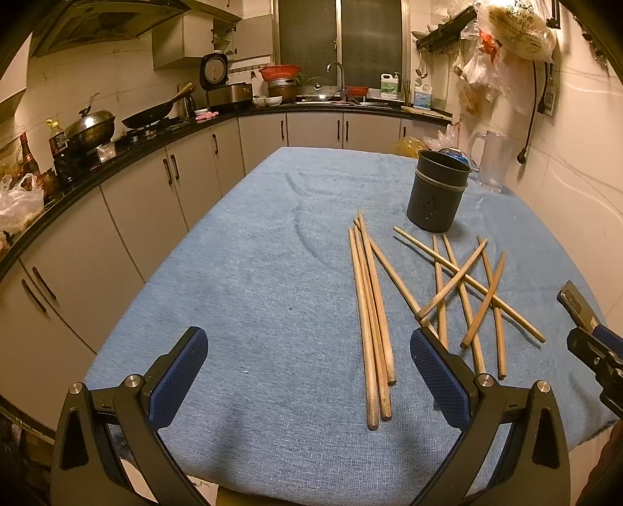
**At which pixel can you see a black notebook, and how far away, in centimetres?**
I can't see the black notebook here.

